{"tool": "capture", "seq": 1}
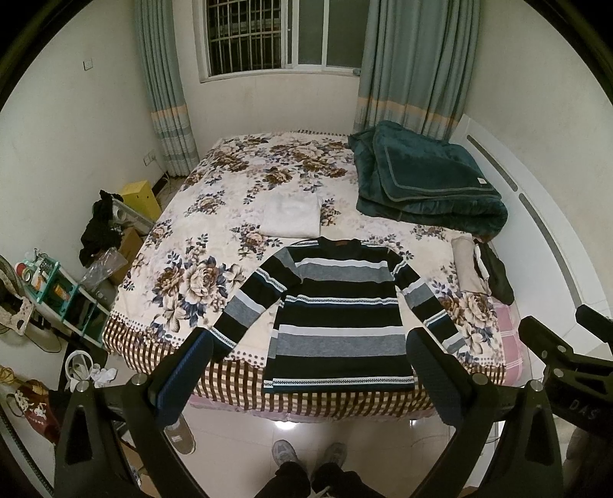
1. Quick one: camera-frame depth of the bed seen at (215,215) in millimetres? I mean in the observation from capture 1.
1056
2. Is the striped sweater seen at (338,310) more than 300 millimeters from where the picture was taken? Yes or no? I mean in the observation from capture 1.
Yes
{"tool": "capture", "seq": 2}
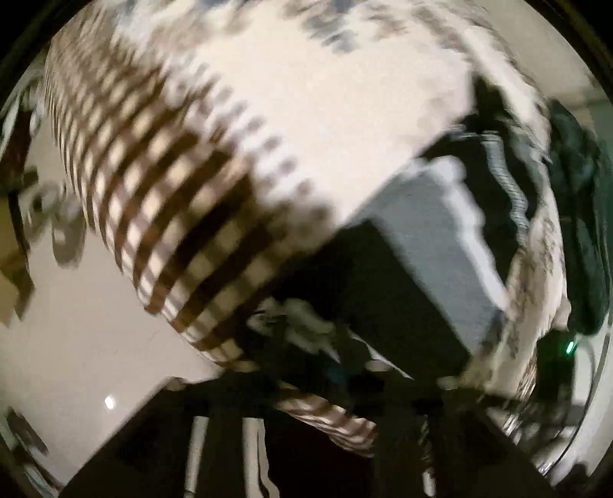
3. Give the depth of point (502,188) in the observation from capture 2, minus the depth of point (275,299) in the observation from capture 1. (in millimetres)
-584
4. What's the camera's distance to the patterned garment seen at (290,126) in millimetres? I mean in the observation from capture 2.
136
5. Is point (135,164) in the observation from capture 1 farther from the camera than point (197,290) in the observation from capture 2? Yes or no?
Yes
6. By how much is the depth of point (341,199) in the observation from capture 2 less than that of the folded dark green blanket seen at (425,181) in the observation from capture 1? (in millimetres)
791
